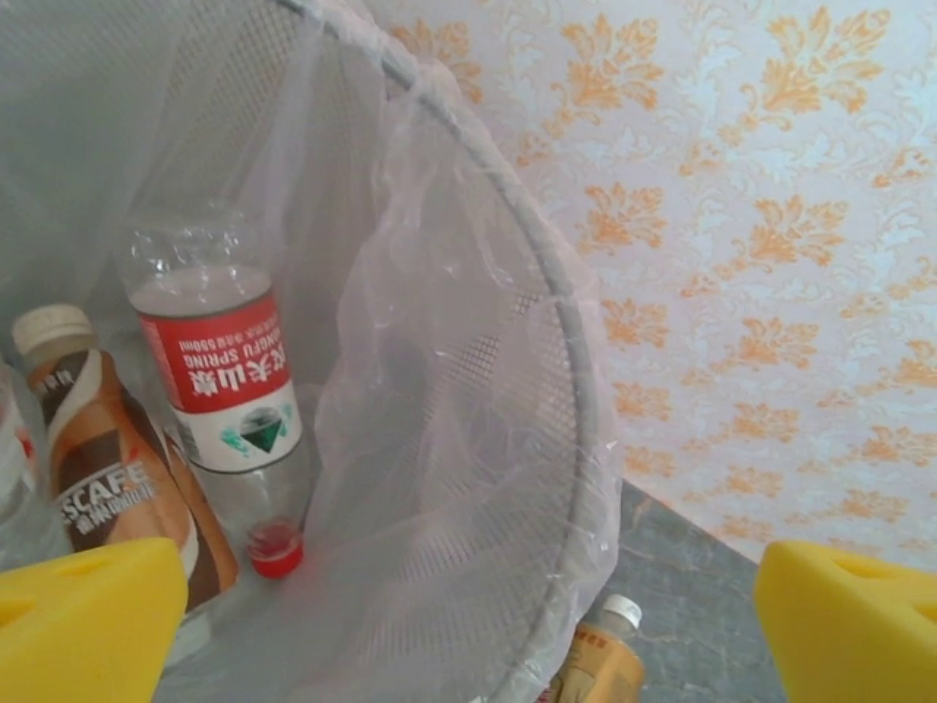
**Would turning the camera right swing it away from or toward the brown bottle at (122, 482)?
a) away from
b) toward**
a) away from

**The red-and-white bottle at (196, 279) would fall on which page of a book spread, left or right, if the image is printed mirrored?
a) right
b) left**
a) right

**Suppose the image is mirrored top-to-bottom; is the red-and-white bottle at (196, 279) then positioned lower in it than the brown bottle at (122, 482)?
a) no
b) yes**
b) yes

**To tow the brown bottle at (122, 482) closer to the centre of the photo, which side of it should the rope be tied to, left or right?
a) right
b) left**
a) right

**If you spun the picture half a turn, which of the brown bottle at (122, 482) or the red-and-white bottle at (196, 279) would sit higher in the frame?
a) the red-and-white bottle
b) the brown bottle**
b) the brown bottle

